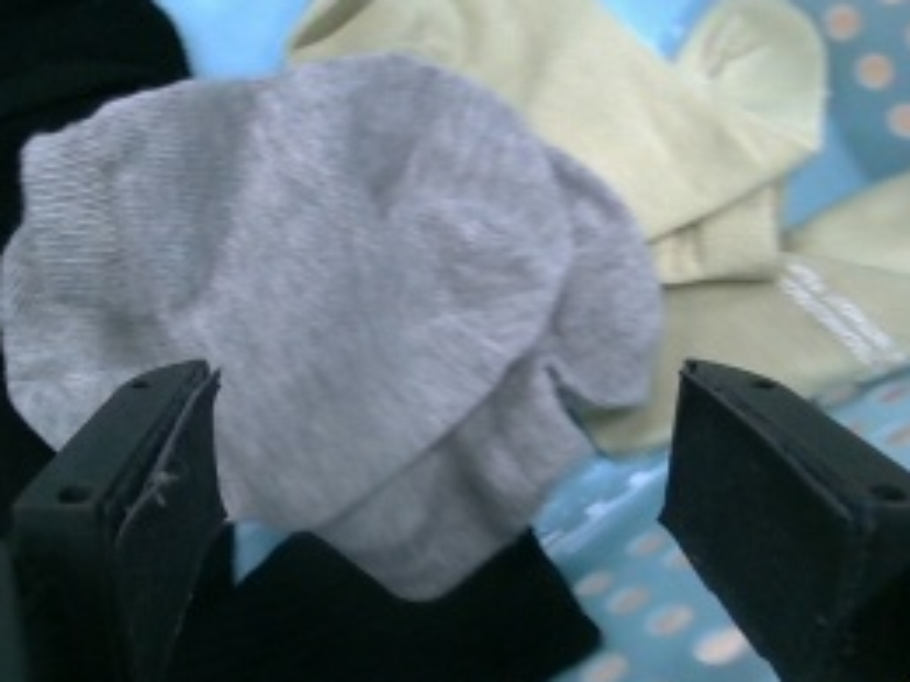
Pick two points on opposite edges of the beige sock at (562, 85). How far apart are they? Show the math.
True span ≈ 12.3 cm
Opposite edges: (313, 10), (802, 157)
Span in pixels = √((802 − 313)² + (157 − 10)²) = 511 px
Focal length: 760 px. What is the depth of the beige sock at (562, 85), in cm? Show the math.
Distance = focal length × true span ÷ span in pixels = 760 × 12.3 ÷ 511 = 18.3 cm
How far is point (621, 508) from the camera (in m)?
0.188
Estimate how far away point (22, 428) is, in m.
0.159
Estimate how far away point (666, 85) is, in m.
0.191
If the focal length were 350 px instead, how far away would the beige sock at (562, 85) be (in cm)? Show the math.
Distance = focal length × true span ÷ span in pixels = 350 × 12.3 ÷ 511 = 8.4 cm
